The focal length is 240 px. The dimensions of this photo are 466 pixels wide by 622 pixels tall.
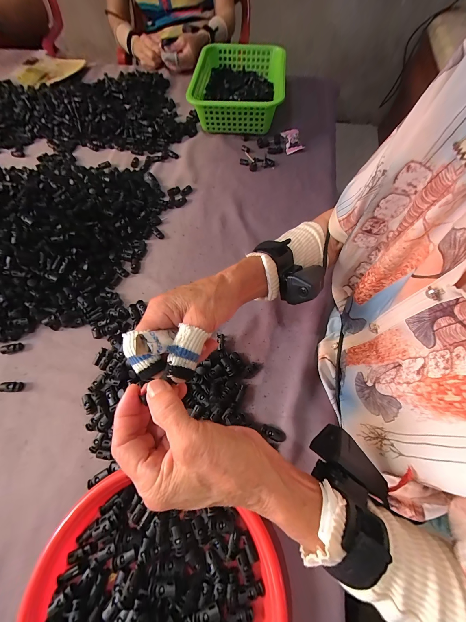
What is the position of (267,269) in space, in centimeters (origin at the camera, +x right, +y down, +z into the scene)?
(3.9, -4.7, 27.1)

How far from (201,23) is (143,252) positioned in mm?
874

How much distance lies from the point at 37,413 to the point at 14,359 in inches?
3.87

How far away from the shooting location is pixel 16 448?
31.9cm

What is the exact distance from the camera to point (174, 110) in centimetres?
65.9

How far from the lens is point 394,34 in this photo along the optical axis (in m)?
1.089

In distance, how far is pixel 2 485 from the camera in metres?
0.303

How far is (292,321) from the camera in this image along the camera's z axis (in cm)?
39.5

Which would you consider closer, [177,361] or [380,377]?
[177,361]

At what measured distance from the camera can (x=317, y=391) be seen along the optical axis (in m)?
0.347

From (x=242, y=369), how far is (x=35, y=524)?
30.9 cm

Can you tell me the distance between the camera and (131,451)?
164 mm

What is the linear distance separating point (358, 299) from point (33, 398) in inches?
18.20

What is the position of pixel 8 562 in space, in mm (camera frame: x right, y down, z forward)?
(-255, 285, 274)

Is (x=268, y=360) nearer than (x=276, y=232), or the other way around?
(x=268, y=360)

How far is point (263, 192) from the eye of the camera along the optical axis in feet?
1.731

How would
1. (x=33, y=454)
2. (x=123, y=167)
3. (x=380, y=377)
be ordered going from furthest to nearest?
(x=123, y=167)
(x=33, y=454)
(x=380, y=377)

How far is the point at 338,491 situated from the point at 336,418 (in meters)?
0.152

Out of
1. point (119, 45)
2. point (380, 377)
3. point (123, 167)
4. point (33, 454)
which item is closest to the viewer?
point (380, 377)

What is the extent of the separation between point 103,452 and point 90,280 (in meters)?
0.263

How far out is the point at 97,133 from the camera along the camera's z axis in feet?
1.931

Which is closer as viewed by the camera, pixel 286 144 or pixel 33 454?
pixel 33 454

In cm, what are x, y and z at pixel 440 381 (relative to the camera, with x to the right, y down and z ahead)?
(16.0, 5.4, 18.6)
